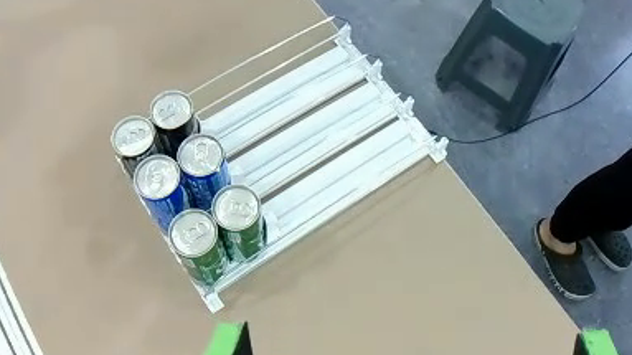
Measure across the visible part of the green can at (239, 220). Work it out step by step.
True span: about 4.9 cm
Opposite edges: (219, 230), (261, 211)
Span in the image = sqrt((261 - 219)^2 + (230 - 211)^2) = 46 px
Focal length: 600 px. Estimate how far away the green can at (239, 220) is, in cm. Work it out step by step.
Depth = focal length * true span / span in the image = 600 * 4.9 / 46 = 63.9 cm
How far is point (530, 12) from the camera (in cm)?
159.8
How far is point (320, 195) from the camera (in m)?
0.77
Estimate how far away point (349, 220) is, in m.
0.77
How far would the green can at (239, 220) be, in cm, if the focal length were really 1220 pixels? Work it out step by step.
Depth = focal length * true span / span in the image = 1220 * 4.9 / 46 = 130.0 cm
